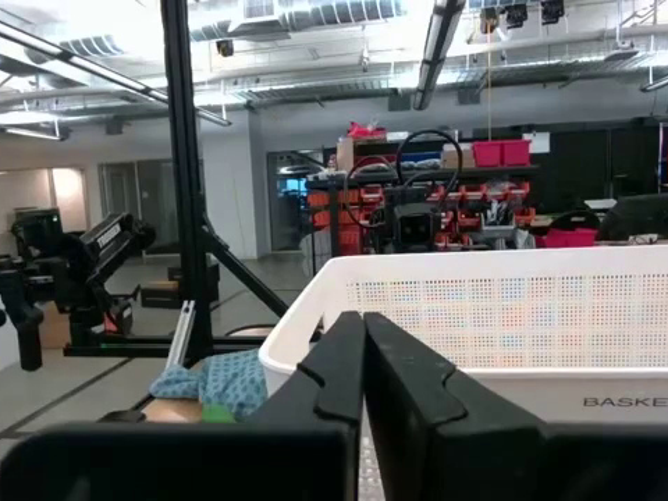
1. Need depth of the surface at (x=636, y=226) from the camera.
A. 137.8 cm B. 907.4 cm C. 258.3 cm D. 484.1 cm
C. 258.3 cm
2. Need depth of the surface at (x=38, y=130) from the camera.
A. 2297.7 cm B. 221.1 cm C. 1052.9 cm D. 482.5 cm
D. 482.5 cm
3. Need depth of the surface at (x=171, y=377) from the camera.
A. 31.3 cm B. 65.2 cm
B. 65.2 cm
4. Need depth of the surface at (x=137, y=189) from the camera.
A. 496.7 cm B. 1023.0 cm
A. 496.7 cm
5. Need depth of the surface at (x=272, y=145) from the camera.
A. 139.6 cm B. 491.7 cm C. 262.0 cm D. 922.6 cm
B. 491.7 cm
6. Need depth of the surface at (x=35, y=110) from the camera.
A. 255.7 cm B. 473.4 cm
B. 473.4 cm
